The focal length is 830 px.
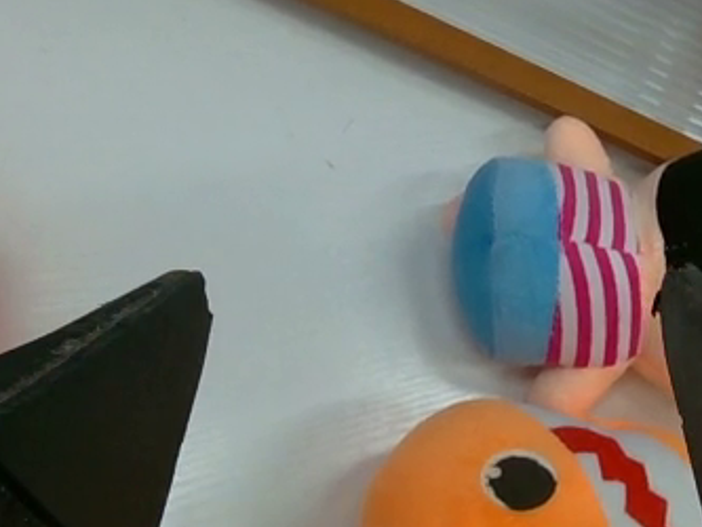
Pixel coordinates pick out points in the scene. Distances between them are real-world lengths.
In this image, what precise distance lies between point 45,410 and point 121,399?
20 mm

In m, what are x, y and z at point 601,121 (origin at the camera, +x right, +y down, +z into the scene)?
(0.125, -0.071, 0.397)

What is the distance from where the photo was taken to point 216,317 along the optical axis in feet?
1.156

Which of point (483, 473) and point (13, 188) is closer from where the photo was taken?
point (483, 473)

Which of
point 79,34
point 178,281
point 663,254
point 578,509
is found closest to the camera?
point 178,281

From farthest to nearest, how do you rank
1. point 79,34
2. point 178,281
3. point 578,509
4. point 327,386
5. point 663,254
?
1. point 79,34
2. point 327,386
3. point 663,254
4. point 578,509
5. point 178,281

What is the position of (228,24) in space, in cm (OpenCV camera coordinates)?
(-5.8, -11.5, 40.0)

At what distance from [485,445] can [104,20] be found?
26.1 cm

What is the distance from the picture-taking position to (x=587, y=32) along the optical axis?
1.440 feet

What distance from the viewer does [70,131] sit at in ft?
1.207

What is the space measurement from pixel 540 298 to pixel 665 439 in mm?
70

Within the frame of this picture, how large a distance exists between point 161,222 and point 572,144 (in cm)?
18.4

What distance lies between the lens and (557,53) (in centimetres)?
43.0

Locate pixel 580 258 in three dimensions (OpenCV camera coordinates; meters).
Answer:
(0.089, -0.002, 0.314)

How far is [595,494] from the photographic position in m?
0.259

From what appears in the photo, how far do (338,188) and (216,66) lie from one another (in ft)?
0.269

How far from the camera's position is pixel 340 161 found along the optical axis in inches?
15.22

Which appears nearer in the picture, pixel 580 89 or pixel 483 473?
pixel 483 473

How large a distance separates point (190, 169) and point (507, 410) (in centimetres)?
17.6

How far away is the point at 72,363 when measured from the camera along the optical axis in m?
0.107

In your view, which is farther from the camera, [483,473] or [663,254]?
[663,254]

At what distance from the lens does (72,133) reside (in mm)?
368

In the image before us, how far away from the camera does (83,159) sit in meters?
0.365
